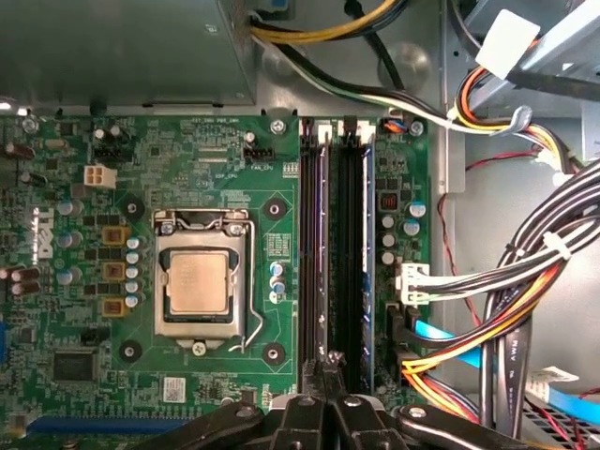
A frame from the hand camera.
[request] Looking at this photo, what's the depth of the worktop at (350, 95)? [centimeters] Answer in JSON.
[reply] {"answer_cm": null}
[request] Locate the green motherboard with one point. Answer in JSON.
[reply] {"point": [83, 309]}
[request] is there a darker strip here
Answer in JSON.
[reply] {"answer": true}
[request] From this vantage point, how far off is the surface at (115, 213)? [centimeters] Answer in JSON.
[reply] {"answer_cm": 19.6}
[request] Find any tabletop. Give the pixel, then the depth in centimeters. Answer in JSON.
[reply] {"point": null, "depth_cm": null}
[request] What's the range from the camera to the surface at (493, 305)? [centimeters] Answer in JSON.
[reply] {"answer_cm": 15.0}
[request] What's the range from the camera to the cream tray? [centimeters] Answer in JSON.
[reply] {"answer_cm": null}
